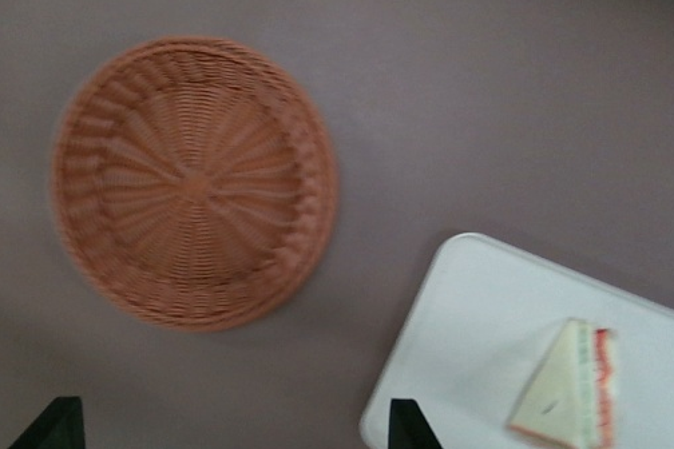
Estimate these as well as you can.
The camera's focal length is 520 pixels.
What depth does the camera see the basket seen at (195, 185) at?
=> 562 mm
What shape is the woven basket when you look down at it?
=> Round
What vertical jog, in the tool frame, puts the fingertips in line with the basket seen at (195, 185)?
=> up 44 mm
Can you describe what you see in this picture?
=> A reddish-brown woven basket sits empty on a grey-brown surface, near a white tray or board holding a wedge that looks like a sandwich, with two dark gripper tips at the bottom edge.
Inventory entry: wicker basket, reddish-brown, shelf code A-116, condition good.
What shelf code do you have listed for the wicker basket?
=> The shelf code listed for the wicker basket is A-116.
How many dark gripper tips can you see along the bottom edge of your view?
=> I can see two dark gripper tips.
